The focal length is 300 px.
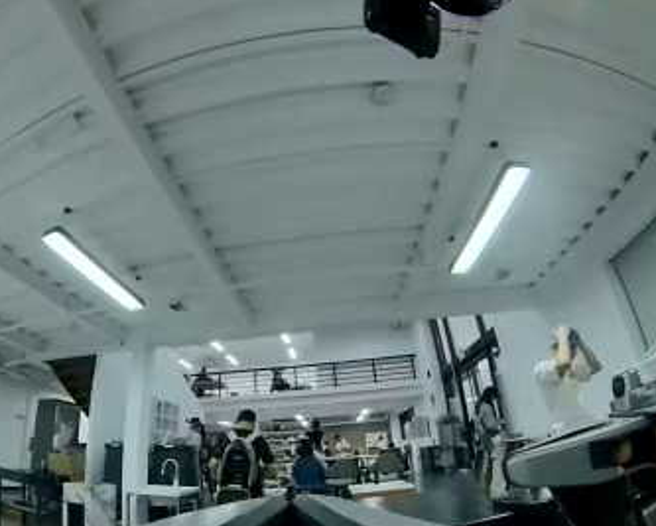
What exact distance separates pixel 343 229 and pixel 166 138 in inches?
65.72

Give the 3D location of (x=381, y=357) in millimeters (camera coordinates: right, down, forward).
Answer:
(942, 1588, 4894)

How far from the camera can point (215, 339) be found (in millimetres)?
3811

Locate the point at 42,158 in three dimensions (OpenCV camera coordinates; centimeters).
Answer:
(-197.9, -90.3, 161.5)

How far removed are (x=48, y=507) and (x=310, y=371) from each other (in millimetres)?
4616

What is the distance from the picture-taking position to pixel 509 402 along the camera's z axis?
4.45 meters

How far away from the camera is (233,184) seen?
227.4 centimetres

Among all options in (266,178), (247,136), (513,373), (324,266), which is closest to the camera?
(247,136)

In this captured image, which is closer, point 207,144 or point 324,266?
point 207,144

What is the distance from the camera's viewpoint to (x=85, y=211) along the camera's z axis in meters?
2.10

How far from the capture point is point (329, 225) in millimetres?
2804

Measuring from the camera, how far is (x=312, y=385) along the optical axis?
4.59m

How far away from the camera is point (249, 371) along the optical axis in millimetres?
4411

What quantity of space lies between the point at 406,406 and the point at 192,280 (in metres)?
4.20

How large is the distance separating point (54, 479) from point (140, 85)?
15.715 ft

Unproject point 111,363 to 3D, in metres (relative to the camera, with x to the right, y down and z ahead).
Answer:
(-3.503, 1.460, 3.834)

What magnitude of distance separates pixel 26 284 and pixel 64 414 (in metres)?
2.76

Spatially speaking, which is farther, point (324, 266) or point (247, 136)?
point (324, 266)

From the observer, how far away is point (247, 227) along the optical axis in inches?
105.32

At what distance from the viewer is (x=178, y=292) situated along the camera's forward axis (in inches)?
128.50

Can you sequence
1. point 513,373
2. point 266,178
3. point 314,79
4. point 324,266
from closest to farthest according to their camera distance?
point 314,79 → point 266,178 → point 324,266 → point 513,373

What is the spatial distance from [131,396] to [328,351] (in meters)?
3.16

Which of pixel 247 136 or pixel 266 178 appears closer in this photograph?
pixel 247 136
